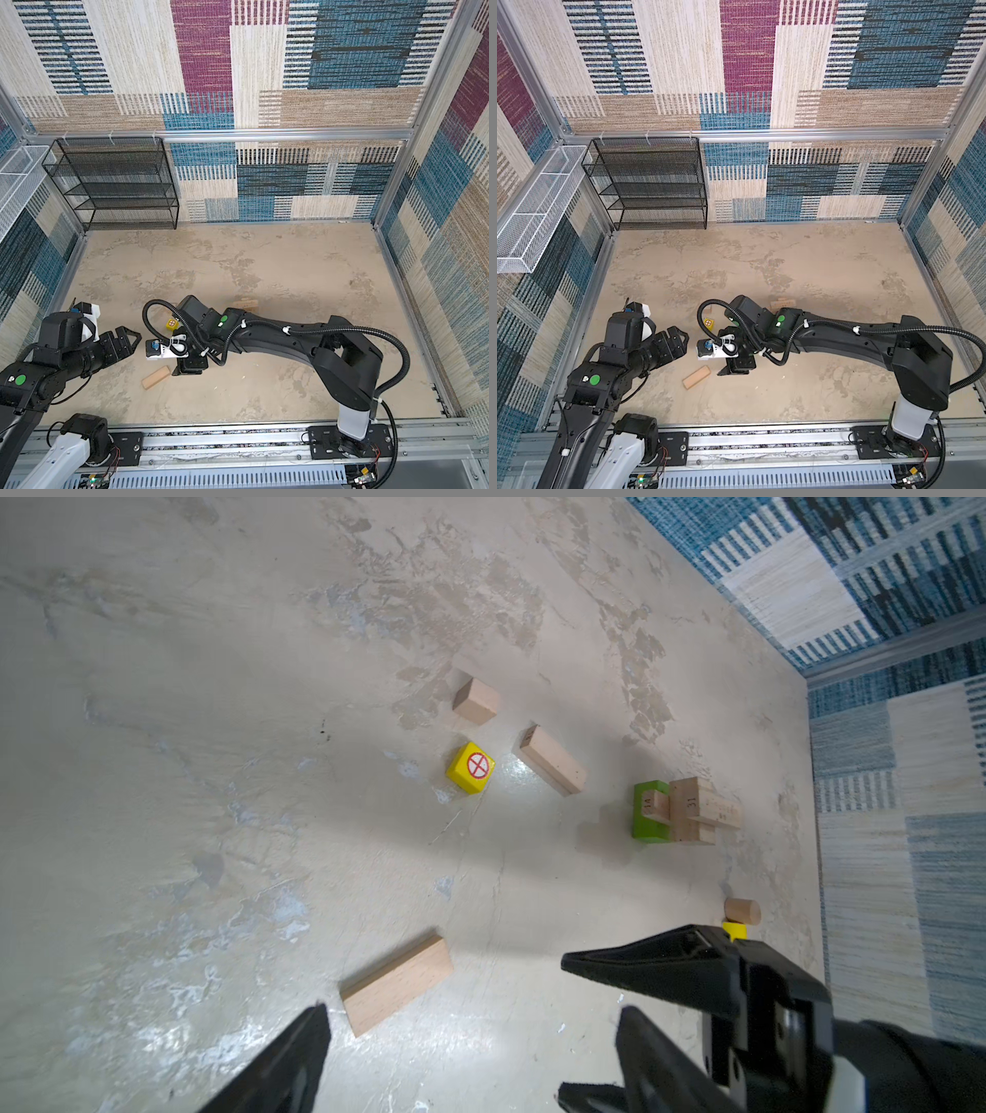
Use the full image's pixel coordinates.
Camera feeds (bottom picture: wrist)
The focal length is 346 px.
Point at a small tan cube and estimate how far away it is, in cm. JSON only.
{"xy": [475, 700], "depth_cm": 27.9}
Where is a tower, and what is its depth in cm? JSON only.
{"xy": [693, 812], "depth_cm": 31.2}
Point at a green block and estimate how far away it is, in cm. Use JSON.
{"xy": [648, 829], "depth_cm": 37.9}
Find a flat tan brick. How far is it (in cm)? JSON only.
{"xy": [395, 985], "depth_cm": 23.5}
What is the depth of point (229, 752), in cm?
22.0
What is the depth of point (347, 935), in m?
0.239
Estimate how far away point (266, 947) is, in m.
0.215
